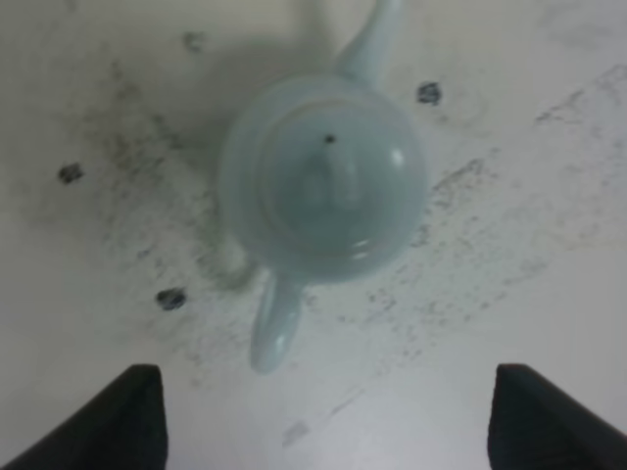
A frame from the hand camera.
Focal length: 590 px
Prompt: How far back from the lens is the teapot at (325, 181) (cm)? Answer in a sentence.
Response: The depth of the teapot at (325, 181) is 18.1 cm.

Prompt: How far back from the lens is the point at (253, 71) (cm)? Answer in a sentence.
Response: The depth of the point at (253, 71) is 24.7 cm.

Prompt: How far back from the lens is the point at (365, 329) (cm)? Answer in a sentence.
Response: The depth of the point at (365, 329) is 25.8 cm.

Prompt: How far back from the lens is the point at (126, 233) (cm)? Answer in a sentence.
Response: The depth of the point at (126, 233) is 24.1 cm.

Prompt: How far back from the lens is the point at (82, 347) (cm)? Answer in a sentence.
Response: The depth of the point at (82, 347) is 24.0 cm.

